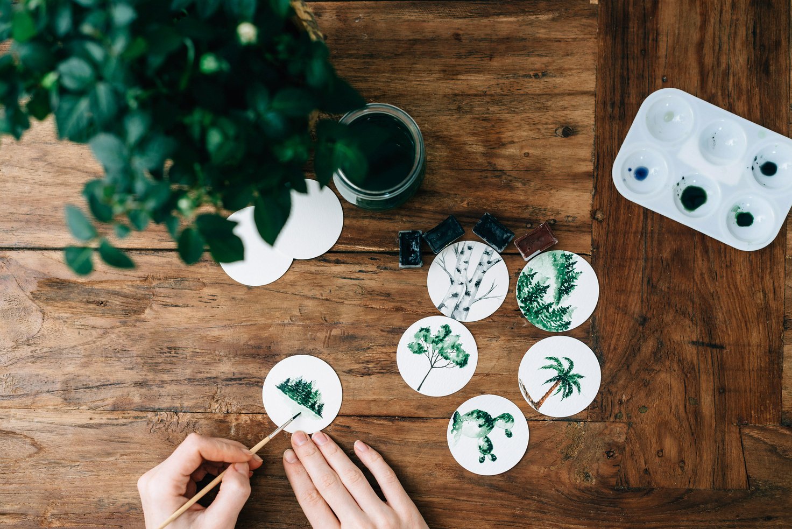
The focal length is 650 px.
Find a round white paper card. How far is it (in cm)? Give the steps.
Location: (468, 281)
Edges: (433, 302), (502, 259)
Apparent size = sqrt((502 - 433)**2 + (302 - 259)**2) = 81 px
Real size ~ 7.6 cm
Distance from the camera = focal length * real size / apparent size = 650 * 7.6 / 81 = 61.0 cm
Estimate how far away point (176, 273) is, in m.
0.618
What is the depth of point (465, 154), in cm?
60.7
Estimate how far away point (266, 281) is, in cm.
61.4
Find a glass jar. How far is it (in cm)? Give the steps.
Location: (386, 157)
Edges: (379, 209), (390, 104)
Apparent size = sqrt((390 - 379)**2 + (209 - 104)**2) = 106 px
Real size ~ 9.1 cm
Distance from the camera = focal length * real size / apparent size = 650 * 9.1 / 106 = 55.8 cm
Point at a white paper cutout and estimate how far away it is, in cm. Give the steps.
Location: (559, 376)
Edges: (520, 387), (599, 365)
Apparent size = sqrt((599 - 520)**2 + (387 - 365)**2) = 82 px
Real size ~ 7.7 cm
Distance from the camera = focal length * real size / apparent size = 650 * 7.7 / 82 = 61.0 cm
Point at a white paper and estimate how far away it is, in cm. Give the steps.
Location: (488, 435)
Edges: (448, 445), (528, 424)
Apparent size = sqrt((528 - 448)**2 + (445 - 424)**2) = 83 px
Real size ~ 7.6 cm
Distance from the camera = focal length * real size / apparent size = 650 * 7.6 / 83 = 59.5 cm
